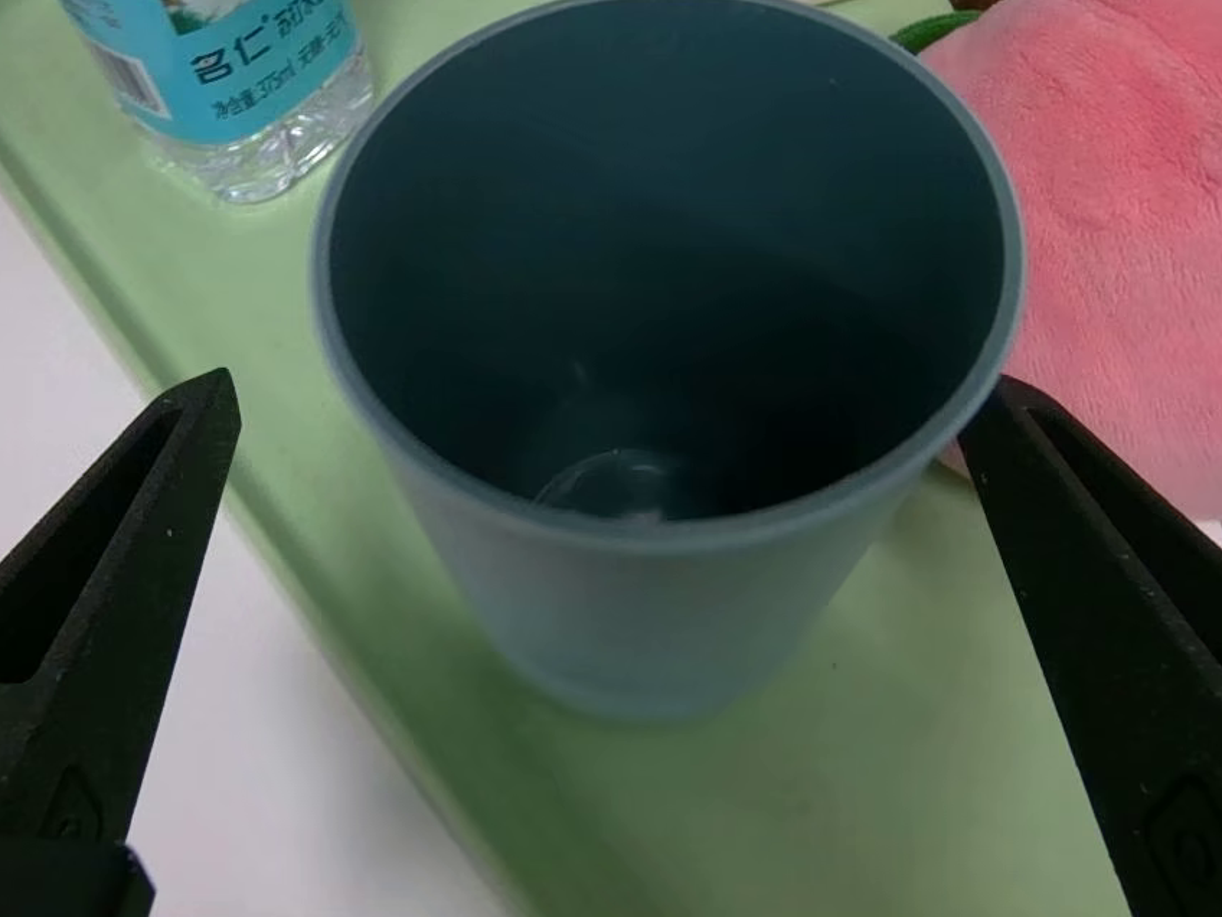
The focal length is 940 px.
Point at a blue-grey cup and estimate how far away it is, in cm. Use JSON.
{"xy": [669, 242], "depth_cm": 14.6}
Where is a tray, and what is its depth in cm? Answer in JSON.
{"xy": [861, 809], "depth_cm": 16.4}
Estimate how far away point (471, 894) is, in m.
0.166
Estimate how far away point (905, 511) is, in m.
0.189
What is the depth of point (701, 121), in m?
0.126
